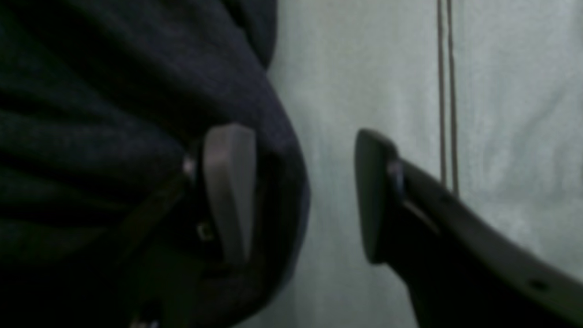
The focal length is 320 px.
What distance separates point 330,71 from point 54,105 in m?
0.139

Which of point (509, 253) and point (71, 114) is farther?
point (71, 114)

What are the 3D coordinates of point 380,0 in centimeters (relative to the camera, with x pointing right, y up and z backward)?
(5.6, 10.2, -19.9)

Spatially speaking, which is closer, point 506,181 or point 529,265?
point 529,265

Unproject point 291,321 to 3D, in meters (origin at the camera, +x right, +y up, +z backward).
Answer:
(0.000, -0.086, -0.170)

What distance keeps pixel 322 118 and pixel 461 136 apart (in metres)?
0.088

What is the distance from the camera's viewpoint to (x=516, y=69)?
0.671 ft

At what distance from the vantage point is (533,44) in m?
0.209

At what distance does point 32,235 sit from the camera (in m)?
0.137

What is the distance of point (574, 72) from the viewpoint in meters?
0.210

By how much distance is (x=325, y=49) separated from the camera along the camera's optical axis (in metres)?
0.190

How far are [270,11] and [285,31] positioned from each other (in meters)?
0.016

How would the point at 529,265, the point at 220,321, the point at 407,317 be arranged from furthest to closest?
the point at 407,317, the point at 220,321, the point at 529,265

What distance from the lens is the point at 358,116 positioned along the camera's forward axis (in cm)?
18.8

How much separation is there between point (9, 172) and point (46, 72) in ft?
0.154

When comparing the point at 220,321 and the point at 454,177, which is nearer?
the point at 220,321

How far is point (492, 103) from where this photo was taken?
0.199 meters

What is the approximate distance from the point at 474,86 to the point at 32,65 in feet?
0.783

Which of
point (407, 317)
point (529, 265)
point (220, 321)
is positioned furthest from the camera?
point (407, 317)

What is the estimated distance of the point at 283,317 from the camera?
170 mm

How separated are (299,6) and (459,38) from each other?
4.13 inches

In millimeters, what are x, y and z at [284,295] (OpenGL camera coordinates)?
(-4, -73, -172)

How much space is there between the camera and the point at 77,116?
14.7cm
